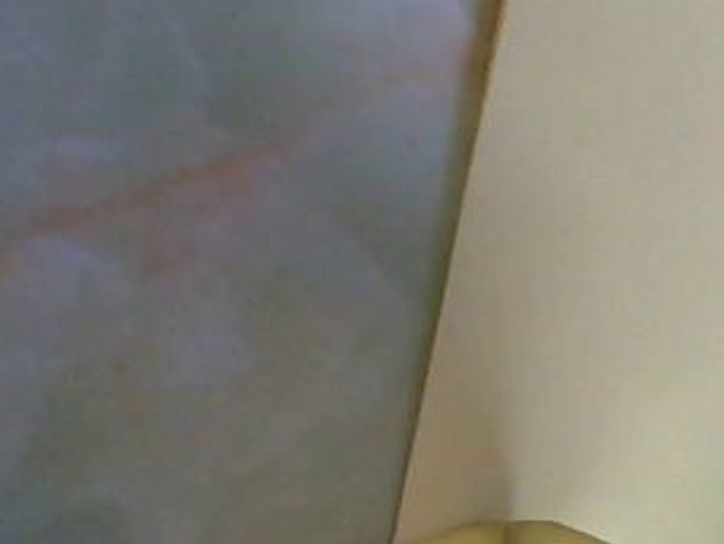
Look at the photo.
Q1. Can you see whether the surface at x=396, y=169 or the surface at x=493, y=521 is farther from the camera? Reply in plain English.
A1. The surface at x=493, y=521 is deeper.

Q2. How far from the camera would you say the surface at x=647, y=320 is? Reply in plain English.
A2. Roughly 97 millimeters from the viewpoint.

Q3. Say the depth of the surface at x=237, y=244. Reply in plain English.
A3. The surface at x=237, y=244 sits about 66 millimeters away.

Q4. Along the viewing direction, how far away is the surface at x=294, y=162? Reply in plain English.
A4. The surface at x=294, y=162 sits about 66 millimeters away.

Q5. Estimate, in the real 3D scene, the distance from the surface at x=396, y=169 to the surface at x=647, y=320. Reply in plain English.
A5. It comes to 40 millimeters.

